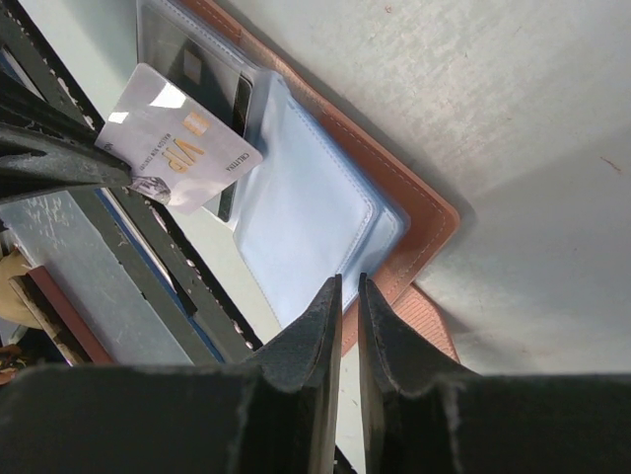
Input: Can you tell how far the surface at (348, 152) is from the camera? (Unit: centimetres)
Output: Somewhere near 14.3 centimetres.
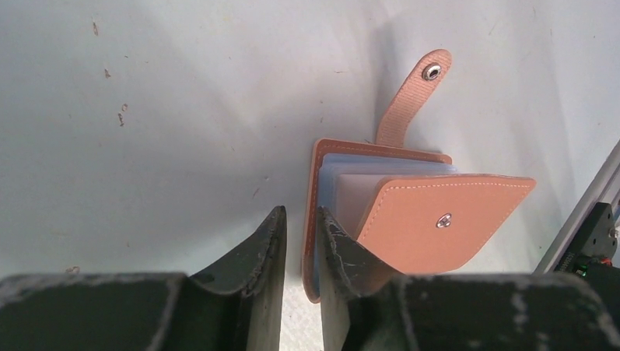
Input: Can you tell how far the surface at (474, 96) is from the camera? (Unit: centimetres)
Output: Somewhere near 23.1 centimetres.
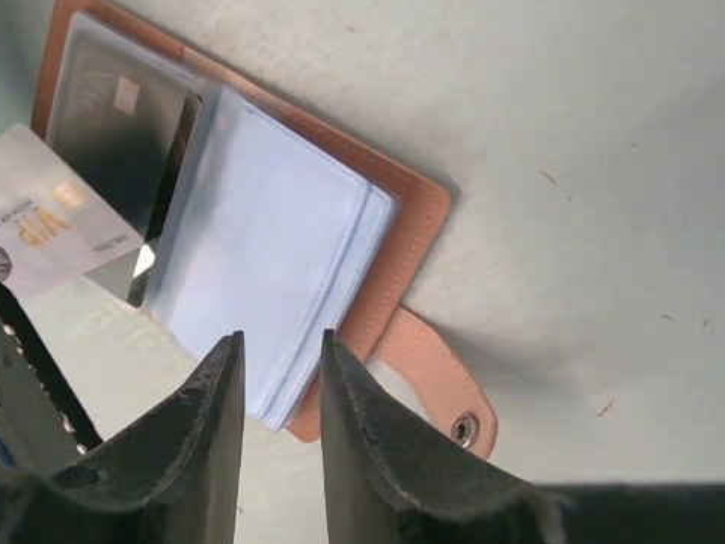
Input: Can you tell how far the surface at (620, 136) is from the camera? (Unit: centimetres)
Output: Somewhere near 17.5 centimetres.
